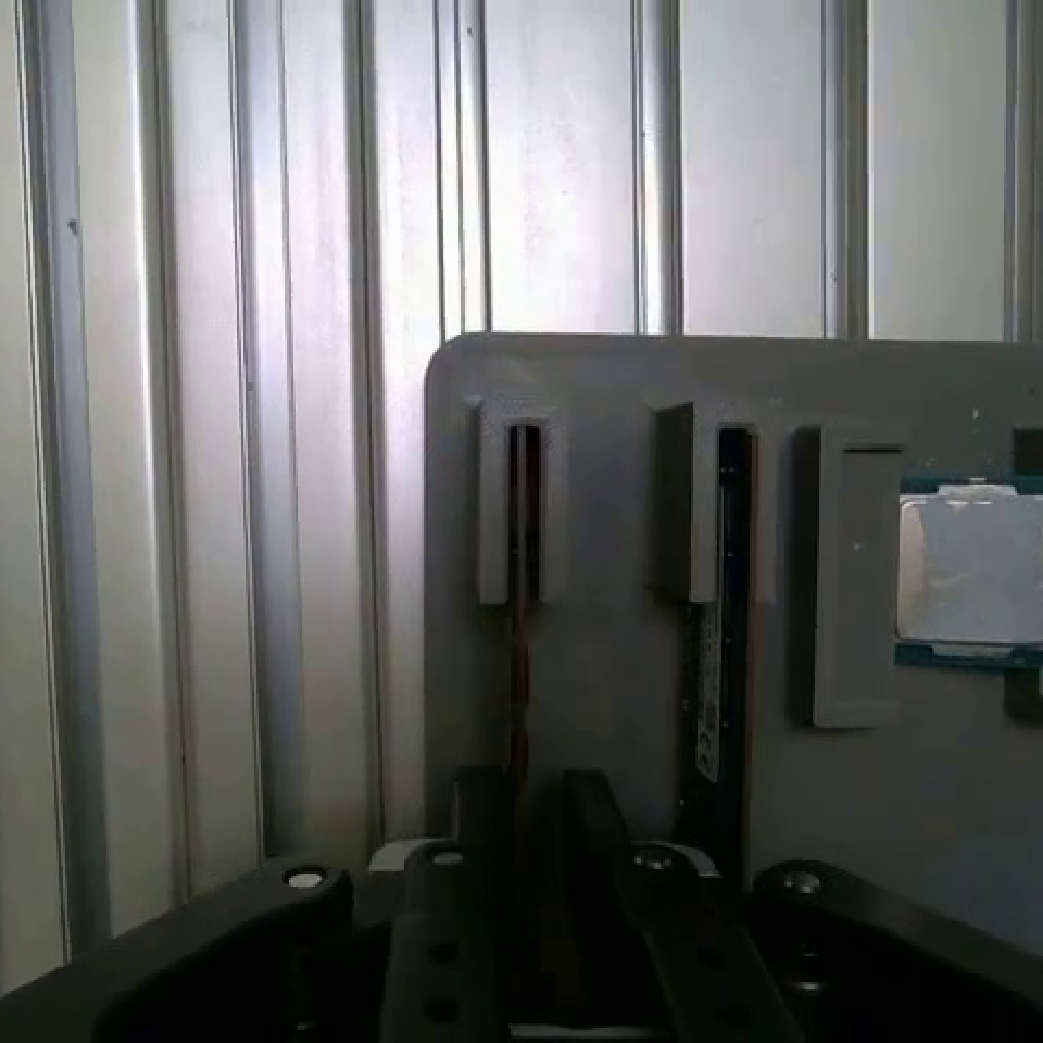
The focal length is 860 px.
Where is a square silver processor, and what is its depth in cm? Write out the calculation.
Location: (985, 548)
Opposite edges: (983, 654), (987, 485)
Size in the image = sqrt((987 - 983)^2 + (654 - 485)^2) = 169 px
Physical size ≈ 3.3 cm
Distance from the camera = focal length * physical size / size in the image = 860 * 3.3 / 169 = 16.8 cm
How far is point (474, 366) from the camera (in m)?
0.16
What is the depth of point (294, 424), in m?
0.17
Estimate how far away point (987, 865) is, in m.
0.17
